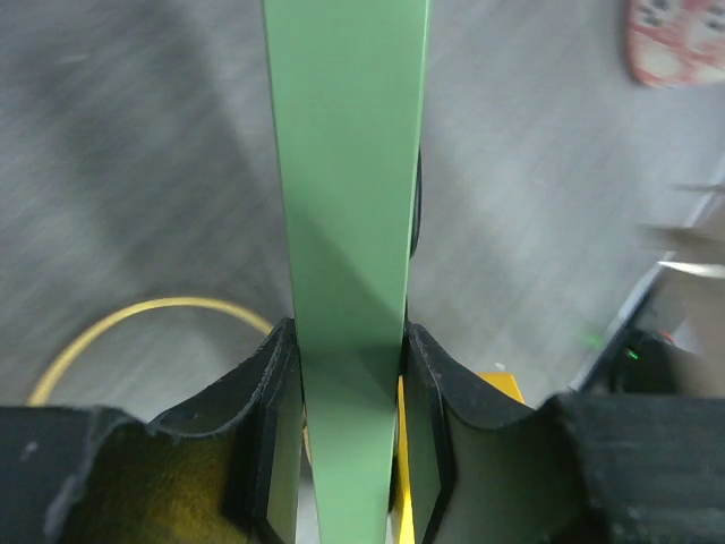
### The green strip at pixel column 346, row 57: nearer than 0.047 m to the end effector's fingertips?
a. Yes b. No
b. No

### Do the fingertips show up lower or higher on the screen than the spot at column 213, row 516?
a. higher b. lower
a. higher

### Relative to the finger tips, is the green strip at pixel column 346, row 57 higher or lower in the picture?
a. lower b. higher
b. higher

